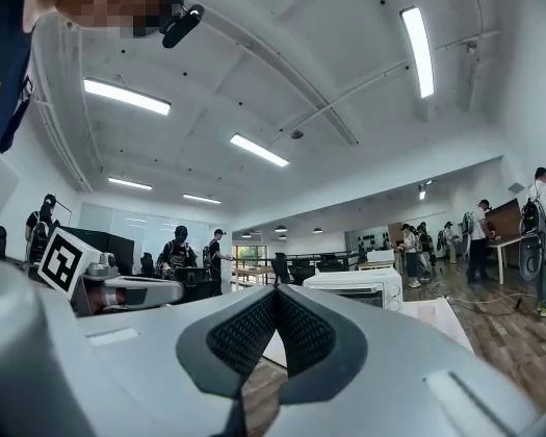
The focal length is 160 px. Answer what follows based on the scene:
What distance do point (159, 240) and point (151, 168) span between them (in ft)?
7.867

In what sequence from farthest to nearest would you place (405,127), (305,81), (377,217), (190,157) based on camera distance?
1. (377,217)
2. (190,157)
3. (405,127)
4. (305,81)

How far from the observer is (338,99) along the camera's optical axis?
5.266 feet

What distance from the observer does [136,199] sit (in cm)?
439.2

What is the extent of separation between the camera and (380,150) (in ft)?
8.690

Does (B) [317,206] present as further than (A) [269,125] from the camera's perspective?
Yes

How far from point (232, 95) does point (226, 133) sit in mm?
1005

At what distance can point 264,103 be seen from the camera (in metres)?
2.364

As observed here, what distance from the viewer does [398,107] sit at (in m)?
1.976

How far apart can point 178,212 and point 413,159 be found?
682.3 cm

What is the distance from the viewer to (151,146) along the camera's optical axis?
3194 millimetres

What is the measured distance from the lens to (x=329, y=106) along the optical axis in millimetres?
1739

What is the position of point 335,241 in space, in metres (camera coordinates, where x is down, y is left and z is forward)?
(0.866, -2.246, 5.400)

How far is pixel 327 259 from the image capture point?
2483 mm

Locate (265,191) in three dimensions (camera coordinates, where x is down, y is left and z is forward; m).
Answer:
(-0.894, 0.250, 5.218)

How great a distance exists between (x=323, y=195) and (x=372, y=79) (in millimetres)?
2577

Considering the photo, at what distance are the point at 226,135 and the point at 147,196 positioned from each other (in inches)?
149.83

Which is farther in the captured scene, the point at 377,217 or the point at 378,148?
the point at 377,217

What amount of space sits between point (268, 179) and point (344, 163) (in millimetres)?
2610

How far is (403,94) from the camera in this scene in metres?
1.676

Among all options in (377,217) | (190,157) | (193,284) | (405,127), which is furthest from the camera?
(377,217)

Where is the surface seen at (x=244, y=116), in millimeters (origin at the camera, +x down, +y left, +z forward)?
(-1955, 556, 2636)

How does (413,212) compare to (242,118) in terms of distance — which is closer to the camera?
(242,118)
